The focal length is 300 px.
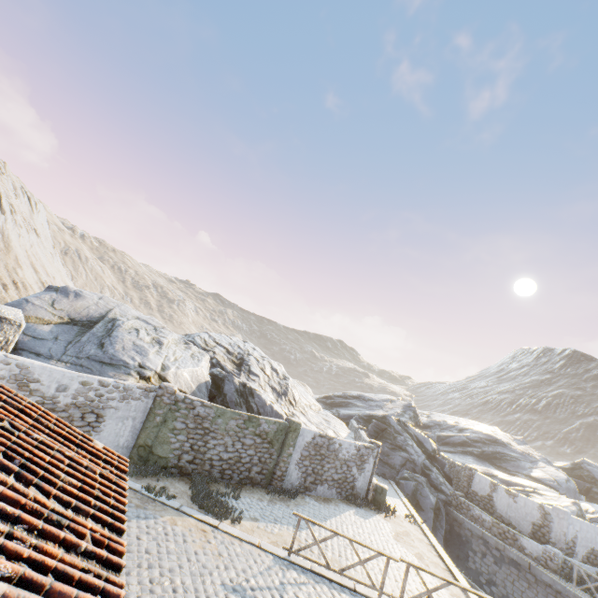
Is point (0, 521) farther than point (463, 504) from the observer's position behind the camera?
No

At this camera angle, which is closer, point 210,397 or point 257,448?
point 257,448

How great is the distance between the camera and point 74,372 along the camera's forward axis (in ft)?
33.7

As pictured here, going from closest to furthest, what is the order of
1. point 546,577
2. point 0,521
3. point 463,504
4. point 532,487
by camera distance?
1. point 0,521
2. point 546,577
3. point 463,504
4. point 532,487

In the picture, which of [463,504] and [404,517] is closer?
[404,517]

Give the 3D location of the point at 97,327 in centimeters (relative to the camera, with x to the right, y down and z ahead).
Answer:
(-962, 136, 1429)

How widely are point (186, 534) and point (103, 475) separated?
650cm

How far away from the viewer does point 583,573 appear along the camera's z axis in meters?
14.8

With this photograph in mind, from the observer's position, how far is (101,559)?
2844mm

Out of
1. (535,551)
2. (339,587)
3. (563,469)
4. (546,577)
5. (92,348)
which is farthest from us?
(563,469)

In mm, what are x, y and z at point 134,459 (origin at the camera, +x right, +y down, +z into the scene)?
(-6330, 6151, 11477)

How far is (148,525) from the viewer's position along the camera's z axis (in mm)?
8594

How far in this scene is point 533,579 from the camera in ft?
53.8

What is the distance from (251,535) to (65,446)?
8.27m

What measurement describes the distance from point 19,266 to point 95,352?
25258 mm

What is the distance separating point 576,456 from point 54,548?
11045cm

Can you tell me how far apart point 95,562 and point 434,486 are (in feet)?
87.0

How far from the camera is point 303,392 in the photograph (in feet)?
105

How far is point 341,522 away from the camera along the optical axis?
13203mm

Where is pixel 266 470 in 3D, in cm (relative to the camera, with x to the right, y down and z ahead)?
(-151, 806, 1405)

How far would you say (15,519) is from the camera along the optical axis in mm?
2570

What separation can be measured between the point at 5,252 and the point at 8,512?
36.7m

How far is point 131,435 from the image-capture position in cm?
1152
